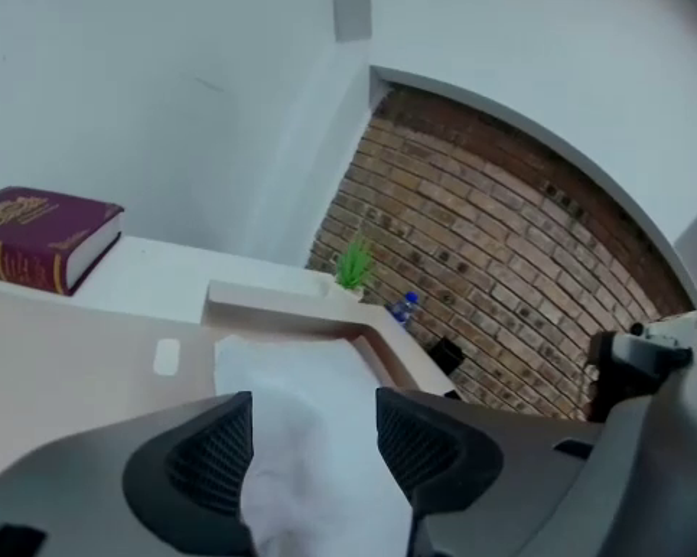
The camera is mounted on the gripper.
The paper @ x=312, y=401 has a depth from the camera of 0.17m.
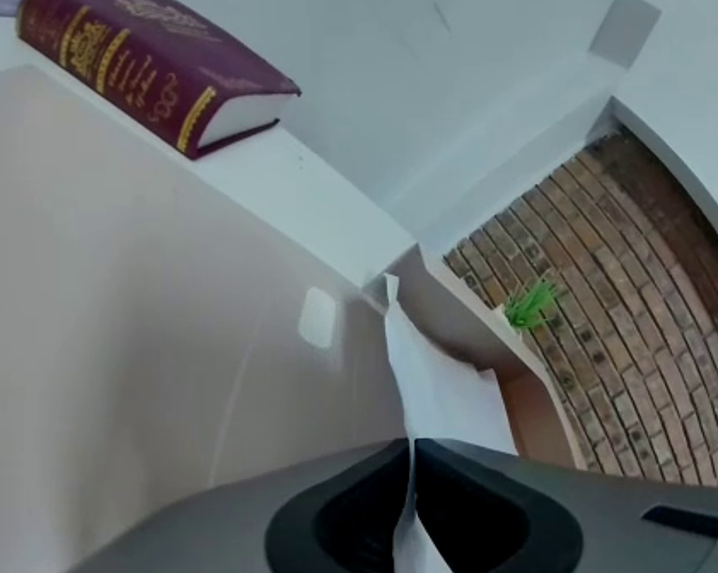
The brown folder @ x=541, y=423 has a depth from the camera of 0.17m.
